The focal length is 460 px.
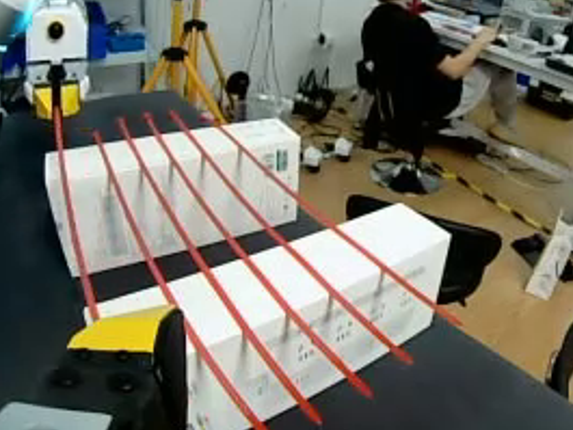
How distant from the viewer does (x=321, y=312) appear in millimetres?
304

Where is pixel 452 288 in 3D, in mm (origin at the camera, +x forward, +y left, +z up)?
(940, -350, -168)

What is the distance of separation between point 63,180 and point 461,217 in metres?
1.889

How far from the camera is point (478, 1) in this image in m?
2.146

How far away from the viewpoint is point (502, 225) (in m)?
1.915

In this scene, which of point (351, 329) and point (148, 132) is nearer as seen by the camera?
point (351, 329)

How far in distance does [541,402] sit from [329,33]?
3.024 m

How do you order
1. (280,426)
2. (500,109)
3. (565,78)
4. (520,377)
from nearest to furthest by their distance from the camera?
1. (280,426)
2. (520,377)
3. (565,78)
4. (500,109)

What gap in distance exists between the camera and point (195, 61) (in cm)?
226.1

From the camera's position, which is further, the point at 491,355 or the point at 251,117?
the point at 251,117

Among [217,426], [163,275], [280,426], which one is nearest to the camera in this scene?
[217,426]

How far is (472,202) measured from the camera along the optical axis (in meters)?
2.087

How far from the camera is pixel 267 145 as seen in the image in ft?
1.588

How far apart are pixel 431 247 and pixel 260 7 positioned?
262.9 centimetres

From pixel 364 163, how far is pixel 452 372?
2.048 metres

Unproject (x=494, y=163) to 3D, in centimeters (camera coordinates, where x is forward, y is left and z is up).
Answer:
(243.0, -119.5, 28.5)

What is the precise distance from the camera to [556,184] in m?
2.244

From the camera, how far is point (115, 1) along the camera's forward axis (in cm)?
213.5

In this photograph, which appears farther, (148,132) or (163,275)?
(148,132)

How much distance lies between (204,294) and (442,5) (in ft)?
8.028

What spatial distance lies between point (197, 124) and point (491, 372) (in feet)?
1.959

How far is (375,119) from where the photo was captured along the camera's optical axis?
211.4cm

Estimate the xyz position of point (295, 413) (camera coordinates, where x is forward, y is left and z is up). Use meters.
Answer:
(0.338, 0.004, -0.156)
